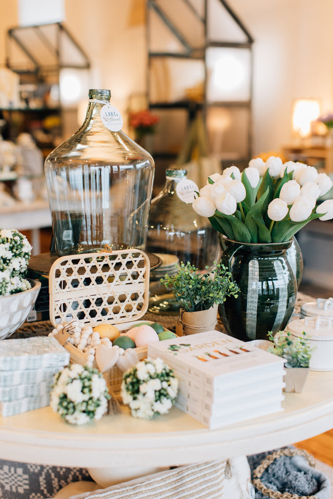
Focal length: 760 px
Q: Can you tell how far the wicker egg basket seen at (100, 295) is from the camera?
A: 1.75 m.
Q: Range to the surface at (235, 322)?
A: 1.77 m.
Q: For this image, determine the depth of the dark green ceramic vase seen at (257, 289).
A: 1.74 m.
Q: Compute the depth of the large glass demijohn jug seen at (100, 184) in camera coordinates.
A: 1.92 m.
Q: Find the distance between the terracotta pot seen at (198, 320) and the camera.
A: 1.71 m.
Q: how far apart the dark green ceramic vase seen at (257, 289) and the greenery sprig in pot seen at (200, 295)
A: 0.14 m.
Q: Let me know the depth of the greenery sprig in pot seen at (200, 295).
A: 1.71 m.
